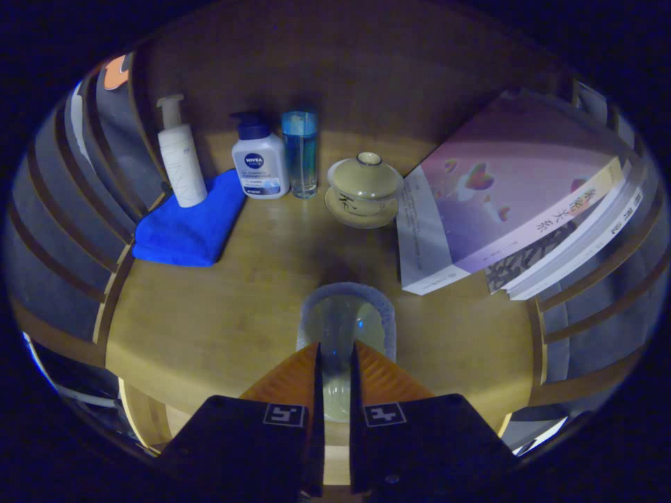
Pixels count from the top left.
Which is closer to where the photo was taken from, the wooden countertop at pixel x=221, y=307 or pixel x=372, y=241?
(A) the wooden countertop at pixel x=221, y=307
(B) pixel x=372, y=241

A

Tell me how far into the scene the lidded tea bowl at pixel x=364, y=188 sits, measured from the camera.
(A) 8.1 in
(B) 26.9 in
(C) 14.8 in

A

how far is it the wooden countertop at pixel x=221, y=307 to the lidded tea bowl at pixel x=364, y=188
(A) 7.5 in
(B) 10.7 in

A

